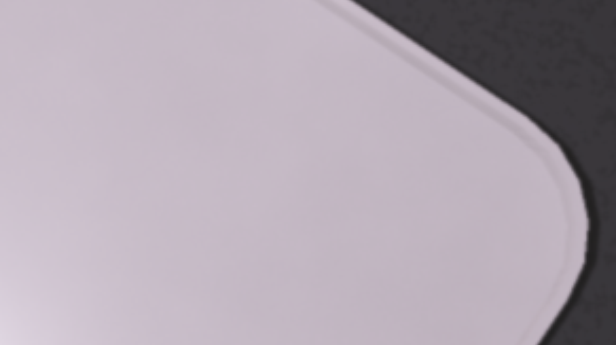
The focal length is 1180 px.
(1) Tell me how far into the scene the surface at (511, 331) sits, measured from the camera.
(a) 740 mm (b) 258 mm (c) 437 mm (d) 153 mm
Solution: (b)
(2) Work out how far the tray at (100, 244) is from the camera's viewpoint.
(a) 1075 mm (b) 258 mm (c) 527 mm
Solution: (b)
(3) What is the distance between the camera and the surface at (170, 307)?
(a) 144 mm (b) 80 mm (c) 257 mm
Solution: (c)
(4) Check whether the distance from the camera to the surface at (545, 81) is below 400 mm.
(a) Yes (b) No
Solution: (a)
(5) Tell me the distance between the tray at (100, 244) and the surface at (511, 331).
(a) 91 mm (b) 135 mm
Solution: (a)
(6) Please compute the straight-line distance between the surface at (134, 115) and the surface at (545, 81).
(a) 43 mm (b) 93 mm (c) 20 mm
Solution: (b)
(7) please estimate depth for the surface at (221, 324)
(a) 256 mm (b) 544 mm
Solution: (a)
